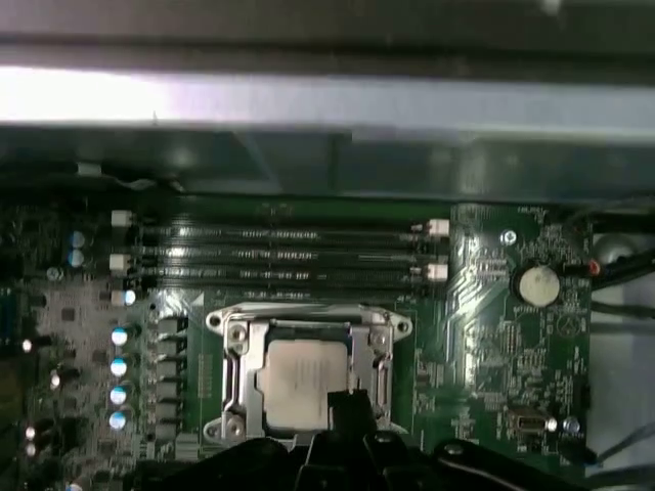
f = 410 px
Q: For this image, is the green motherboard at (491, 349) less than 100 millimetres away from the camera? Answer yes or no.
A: no
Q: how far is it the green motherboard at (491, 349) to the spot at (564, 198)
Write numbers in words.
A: eighty millimetres
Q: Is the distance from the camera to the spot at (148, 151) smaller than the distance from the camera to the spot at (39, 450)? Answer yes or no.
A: yes
